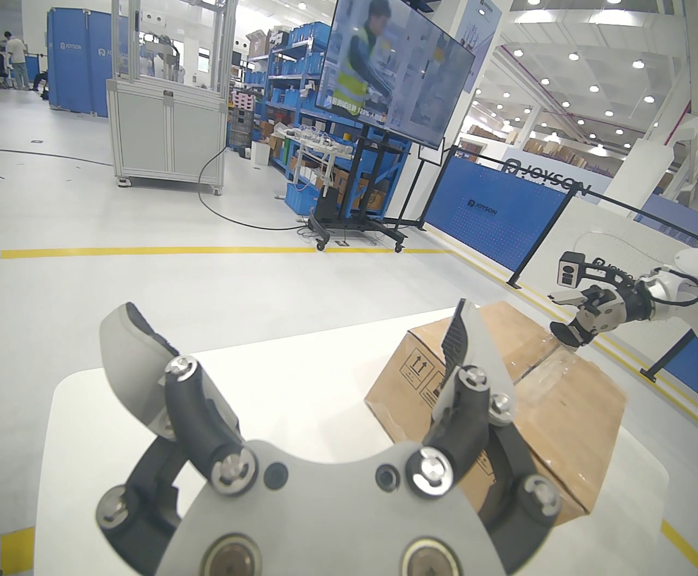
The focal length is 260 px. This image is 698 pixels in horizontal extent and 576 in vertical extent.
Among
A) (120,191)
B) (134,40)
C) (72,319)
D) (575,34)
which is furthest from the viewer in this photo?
(575,34)

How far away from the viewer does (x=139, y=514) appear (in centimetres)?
6.4

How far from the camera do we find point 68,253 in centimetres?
140.8

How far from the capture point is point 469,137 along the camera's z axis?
12.776 feet

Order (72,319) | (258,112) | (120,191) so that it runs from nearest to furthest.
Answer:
(72,319)
(120,191)
(258,112)

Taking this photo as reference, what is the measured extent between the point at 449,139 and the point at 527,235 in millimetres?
1495

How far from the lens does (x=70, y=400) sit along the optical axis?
0.289 m

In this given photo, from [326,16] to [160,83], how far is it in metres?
3.935

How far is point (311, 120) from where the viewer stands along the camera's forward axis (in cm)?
392.3

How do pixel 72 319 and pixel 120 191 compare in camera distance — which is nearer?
pixel 72 319

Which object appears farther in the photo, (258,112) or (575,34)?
(258,112)

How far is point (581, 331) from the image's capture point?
43.7 cm

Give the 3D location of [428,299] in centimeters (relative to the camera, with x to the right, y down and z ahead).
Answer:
(78.4, 5.3, 213.8)

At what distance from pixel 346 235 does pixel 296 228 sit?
55.4cm

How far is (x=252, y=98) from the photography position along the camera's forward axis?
182.04 inches

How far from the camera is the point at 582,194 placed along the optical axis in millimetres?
2358

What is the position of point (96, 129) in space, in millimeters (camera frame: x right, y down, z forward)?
(-3524, -2429, 3584)

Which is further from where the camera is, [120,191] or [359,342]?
[120,191]

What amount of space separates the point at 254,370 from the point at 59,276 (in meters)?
1.544

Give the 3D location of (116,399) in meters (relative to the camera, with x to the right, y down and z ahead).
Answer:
(-0.268, 0.131, 0.307)

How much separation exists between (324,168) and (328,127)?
1.356 metres

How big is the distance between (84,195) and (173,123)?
977 millimetres

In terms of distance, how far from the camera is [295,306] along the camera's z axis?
159.2 cm
